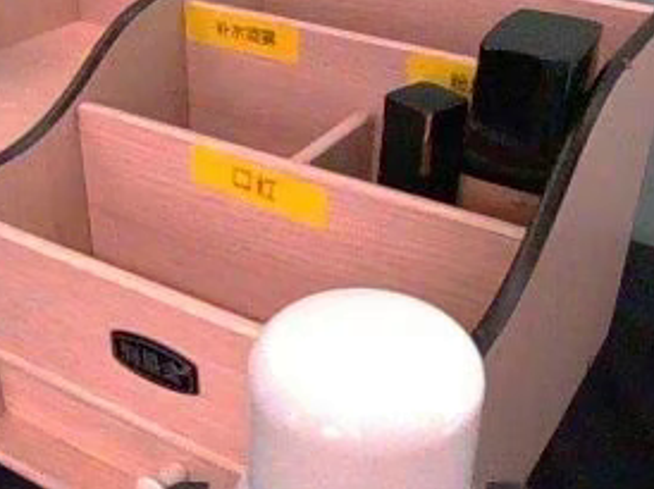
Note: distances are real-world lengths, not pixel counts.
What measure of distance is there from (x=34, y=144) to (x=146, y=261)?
5.7 cm

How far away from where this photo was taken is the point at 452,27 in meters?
0.353

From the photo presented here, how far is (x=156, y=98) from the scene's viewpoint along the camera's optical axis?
0.349 metres

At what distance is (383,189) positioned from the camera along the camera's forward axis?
26.5 cm

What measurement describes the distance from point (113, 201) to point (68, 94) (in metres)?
0.040

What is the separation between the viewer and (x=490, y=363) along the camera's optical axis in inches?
8.82

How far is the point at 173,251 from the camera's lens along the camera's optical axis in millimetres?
320

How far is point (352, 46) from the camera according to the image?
31.8 centimetres

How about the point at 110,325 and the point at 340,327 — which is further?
the point at 110,325

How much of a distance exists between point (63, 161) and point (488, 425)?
0.549ft

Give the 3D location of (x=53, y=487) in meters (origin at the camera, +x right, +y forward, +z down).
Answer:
(-0.087, 0.299, 0.078)

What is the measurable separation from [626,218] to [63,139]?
199 millimetres

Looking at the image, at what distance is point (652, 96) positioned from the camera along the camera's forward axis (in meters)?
0.315

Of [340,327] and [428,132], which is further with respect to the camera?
[428,132]

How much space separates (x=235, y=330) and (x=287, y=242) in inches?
2.36

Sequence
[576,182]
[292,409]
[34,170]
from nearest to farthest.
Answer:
[292,409]
[576,182]
[34,170]

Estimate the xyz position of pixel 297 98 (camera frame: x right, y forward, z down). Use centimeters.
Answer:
(-1.1, 34.0, -5.3)

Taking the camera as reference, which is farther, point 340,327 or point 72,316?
point 72,316

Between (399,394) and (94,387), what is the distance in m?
0.169

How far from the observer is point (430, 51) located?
0.305 m

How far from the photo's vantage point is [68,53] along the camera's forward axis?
1.366 feet

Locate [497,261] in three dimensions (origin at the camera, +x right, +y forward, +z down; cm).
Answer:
(4.5, 25.2, 0.4)

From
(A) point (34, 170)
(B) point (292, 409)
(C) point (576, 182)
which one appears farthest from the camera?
(A) point (34, 170)
